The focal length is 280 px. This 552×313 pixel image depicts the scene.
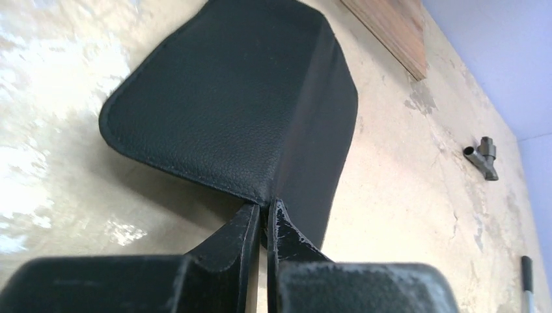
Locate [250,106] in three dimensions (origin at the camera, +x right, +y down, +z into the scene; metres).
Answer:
(-0.019, -0.034, 0.183)

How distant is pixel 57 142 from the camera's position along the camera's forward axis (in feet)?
0.450

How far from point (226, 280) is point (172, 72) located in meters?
0.150

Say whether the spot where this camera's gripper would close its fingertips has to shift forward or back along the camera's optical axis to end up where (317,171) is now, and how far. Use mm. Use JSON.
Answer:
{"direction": "forward", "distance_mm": 79}

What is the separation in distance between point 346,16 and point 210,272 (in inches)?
15.26

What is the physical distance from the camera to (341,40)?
1.097 ft

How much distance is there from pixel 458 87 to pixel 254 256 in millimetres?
652

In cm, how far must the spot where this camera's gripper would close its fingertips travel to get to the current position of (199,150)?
4.6

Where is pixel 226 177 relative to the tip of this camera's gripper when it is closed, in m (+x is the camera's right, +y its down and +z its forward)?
(-0.021, -0.015, 0.003)

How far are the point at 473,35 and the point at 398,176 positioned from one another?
19.85 inches

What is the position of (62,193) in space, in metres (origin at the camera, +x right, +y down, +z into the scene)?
(-0.105, 0.016, 0.133)

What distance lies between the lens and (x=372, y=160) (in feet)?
1.002

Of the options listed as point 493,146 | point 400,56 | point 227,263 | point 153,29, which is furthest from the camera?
point 493,146

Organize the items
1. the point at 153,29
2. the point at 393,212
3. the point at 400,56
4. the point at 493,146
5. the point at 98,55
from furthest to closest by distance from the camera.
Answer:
the point at 493,146 → the point at 400,56 → the point at 393,212 → the point at 153,29 → the point at 98,55

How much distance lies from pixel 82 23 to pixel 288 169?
14.9 cm

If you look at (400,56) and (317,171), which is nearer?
(317,171)

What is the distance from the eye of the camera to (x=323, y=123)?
0.804 feet

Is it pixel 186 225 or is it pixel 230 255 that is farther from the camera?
pixel 186 225

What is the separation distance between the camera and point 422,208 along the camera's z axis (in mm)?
348

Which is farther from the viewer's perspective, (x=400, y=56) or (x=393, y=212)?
(x=400, y=56)

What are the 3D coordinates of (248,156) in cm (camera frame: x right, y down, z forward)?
(-1.9, -0.1, 16.5)

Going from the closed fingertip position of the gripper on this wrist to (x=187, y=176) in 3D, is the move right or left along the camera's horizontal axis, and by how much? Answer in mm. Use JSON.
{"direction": "left", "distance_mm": 39}

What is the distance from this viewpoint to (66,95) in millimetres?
145

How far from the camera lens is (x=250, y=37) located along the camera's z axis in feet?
0.696

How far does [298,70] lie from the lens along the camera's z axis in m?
0.222

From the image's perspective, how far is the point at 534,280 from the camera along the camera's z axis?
550mm

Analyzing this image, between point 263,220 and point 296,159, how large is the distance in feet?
0.241
